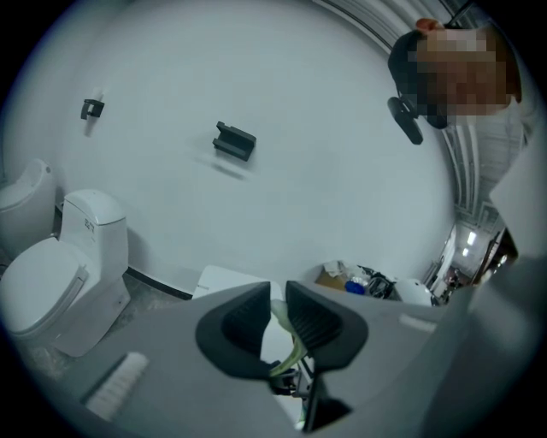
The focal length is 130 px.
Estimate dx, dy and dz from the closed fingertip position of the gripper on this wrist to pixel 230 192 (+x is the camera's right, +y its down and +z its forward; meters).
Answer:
(-0.229, -0.183, 0.485)

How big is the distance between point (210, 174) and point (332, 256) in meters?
0.88

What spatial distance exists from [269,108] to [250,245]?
711 mm

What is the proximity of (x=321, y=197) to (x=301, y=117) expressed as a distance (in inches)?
16.72

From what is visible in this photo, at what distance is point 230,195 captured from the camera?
1.969 ft

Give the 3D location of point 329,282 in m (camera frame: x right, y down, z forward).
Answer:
(0.345, 0.413, 0.751)

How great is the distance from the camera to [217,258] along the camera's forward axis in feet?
2.26

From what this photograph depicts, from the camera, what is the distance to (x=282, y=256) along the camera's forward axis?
0.75 meters

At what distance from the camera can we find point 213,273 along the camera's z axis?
53.4 centimetres

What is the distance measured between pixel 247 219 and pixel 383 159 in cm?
94.8

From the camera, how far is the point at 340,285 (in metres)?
0.66

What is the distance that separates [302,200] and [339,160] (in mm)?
306

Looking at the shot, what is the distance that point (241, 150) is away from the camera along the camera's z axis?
0.48m

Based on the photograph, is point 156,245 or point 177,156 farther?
point 156,245

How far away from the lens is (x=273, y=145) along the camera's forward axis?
0.56 meters

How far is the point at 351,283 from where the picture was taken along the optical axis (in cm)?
64.4

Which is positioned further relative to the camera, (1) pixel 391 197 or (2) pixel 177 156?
(1) pixel 391 197

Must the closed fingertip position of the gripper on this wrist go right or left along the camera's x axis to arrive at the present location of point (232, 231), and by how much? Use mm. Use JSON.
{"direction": "left", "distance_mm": 235}

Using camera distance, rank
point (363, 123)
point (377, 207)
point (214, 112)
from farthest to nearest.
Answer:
1. point (377, 207)
2. point (363, 123)
3. point (214, 112)

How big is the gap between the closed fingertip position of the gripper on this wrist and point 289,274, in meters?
0.77

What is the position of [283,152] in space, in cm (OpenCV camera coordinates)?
(3.5, -31.8, 57.7)

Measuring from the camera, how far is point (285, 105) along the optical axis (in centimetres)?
50.4

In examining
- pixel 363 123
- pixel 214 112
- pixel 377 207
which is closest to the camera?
pixel 214 112

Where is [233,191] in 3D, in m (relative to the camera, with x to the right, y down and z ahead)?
(-0.204, -0.134, 0.597)

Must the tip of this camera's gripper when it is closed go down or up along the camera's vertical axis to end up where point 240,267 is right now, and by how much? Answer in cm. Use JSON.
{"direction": "down", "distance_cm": 23.7}

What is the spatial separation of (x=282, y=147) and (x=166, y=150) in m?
0.58

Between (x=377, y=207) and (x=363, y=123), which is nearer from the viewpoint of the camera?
(x=363, y=123)
